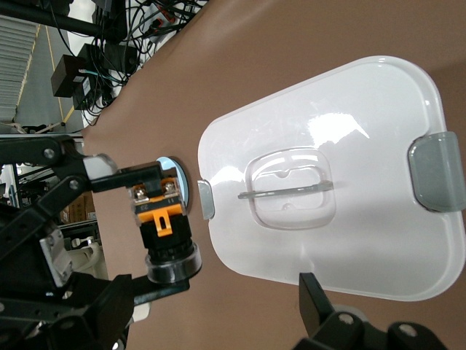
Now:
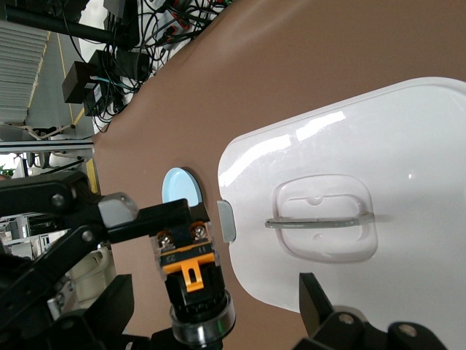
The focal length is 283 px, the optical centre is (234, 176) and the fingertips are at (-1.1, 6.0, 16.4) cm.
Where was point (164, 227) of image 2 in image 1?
[139, 179]
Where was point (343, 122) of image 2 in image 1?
[305, 99]
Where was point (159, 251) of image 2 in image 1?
[134, 202]
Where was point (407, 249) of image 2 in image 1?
[360, 210]
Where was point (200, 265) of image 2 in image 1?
[169, 215]
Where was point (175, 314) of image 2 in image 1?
[149, 260]
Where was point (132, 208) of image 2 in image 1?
[112, 165]
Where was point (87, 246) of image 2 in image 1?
[73, 193]
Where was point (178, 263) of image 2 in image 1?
[150, 212]
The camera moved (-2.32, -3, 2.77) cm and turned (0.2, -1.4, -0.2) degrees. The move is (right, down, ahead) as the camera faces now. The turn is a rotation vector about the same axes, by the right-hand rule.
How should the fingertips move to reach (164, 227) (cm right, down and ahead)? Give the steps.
Match in image 1: (139, 179)
Lens distortion: small
Corrected for the turn = (139, 179) rotated by (-0.2, 1.4, 0.2) degrees = (147, 180)
Parallax in y = 180 - 227 = -47 px
Pixels from centre = 180 - 176 = 4 px
Depth = (focal length · move down - pixels from centre · move ahead) / parallax = (283 · (-3) - 4 · 2.77) / (-47) = (-849 - 11.08) / (-47) = -860.08 / (-47) = 18.3 cm
Right of the camera = (x - centre x) · depth / focal length = (164 - 234) · 18.3 / 283 = -4.5 cm
Down from the camera = (y - centre y) · depth / focal length = (227 - 176) · 18.3 / 283 = 3.3 cm
From the fingertips = (right, down, depth) - fingertips = (-4.5, 3.3, 18.3) - (-1.1, 6.0, 16.4) = (-3.4, -2.7, 1.9) cm
Between the fingers? no
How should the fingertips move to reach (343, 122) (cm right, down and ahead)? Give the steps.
Match in image 1: (305, 99)
Lens distortion: small
Corrected for the turn = (305, 99) rotated by (-0.2, 1.4, 0.2) degrees = (313, 100)
Parallax in x = 313 - 343 = -30 px
Pixels from centre = 313 - 234 = 79 px
Depth = (focal length · move right - pixels from centre · move ahead) / parallax = (283 · (-2.32) - 79 · 2.77) / (-30) = (-656.56 - 218.83) / (-30) = -875.39 / (-30) = 29.2 cm
Right of the camera = (x - centre x) · depth / focal length = (343 - 234) · 29.2 / 283 = 11.2 cm
Down from the camera = (y - centre y) · depth / focal length = (122 - 176) · 29.2 / 283 = -5.6 cm
From the fingertips = (right, down, depth) - fingertips = (11.2, -5.6, 29.2) - (-1.1, 6.0, 16.4) = (12.3, -11.6, 12.8) cm
Between the fingers? no
